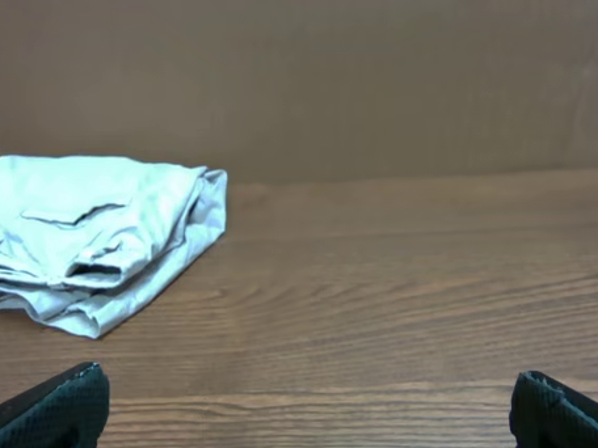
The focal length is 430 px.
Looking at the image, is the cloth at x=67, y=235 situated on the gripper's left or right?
Left.

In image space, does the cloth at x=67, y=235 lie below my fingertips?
No.

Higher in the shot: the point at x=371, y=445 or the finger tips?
The finger tips.

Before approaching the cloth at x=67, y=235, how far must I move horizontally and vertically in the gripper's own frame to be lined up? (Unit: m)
0.247 meters to the left, then 0.113 meters down.

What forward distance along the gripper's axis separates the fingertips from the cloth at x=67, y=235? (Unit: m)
Approx. 0.312 meters.

